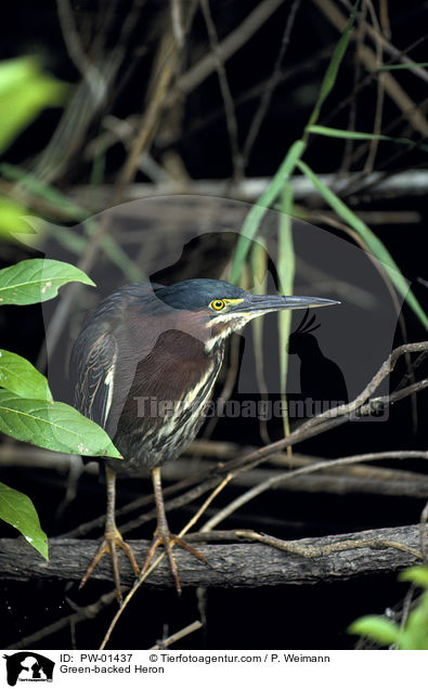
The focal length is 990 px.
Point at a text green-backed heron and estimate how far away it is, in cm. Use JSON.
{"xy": [163, 373], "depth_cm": 67.2}
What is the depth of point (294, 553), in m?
0.703
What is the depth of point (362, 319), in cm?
71.8
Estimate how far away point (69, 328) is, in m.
0.771
